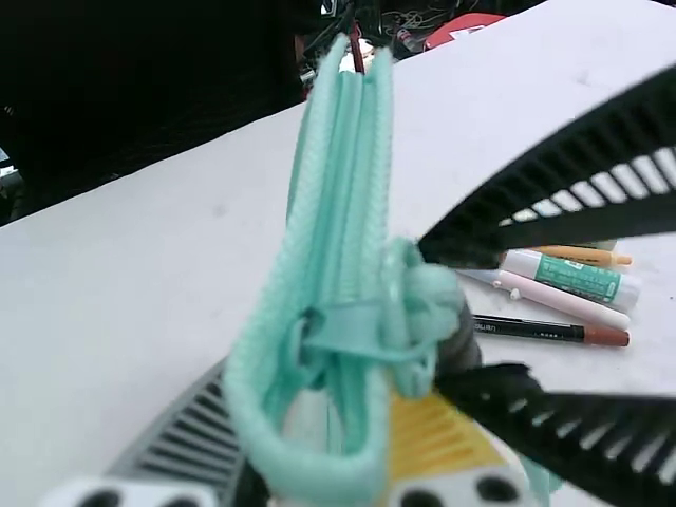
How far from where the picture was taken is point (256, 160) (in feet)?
1.408

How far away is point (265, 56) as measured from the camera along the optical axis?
2.142 ft

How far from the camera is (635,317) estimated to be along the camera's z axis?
0.925ft

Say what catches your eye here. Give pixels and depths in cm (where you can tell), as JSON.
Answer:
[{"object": "pencil", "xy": [539, 333], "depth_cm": 27.6}, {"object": "pouch", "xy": [338, 211]}]

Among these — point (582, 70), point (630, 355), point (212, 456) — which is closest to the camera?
point (212, 456)

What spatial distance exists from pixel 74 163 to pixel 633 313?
2.024 feet

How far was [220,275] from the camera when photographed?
347mm

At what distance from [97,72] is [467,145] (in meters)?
0.417

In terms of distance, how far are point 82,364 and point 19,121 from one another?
0.376 m

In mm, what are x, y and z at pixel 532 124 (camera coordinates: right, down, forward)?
(167, -111, 412)

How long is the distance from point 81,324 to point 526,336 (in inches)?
11.49

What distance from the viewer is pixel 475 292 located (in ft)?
1.010

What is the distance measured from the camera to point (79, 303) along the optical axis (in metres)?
0.344

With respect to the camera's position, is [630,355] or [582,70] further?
[582,70]

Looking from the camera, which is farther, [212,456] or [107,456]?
[107,456]

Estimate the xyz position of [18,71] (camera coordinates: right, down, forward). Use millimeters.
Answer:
(-335, -191, 498)

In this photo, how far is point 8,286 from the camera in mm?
363

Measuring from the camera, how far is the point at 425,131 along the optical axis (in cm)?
42.5
